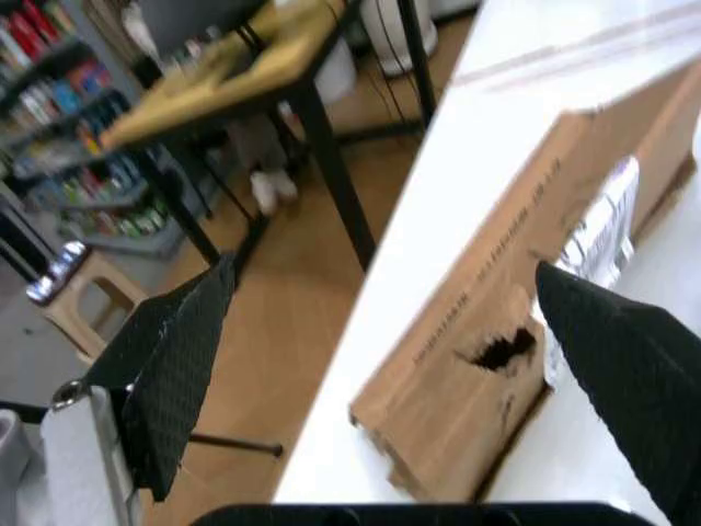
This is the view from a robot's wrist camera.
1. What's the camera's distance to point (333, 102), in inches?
about 97.7 in
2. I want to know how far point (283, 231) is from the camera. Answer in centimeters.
about 192.4 cm
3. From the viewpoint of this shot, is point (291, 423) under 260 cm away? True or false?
true
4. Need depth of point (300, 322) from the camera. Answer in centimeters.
about 149.3 cm
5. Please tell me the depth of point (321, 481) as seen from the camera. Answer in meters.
about 0.226 m
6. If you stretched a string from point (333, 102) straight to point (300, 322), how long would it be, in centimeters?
about 143.5 cm
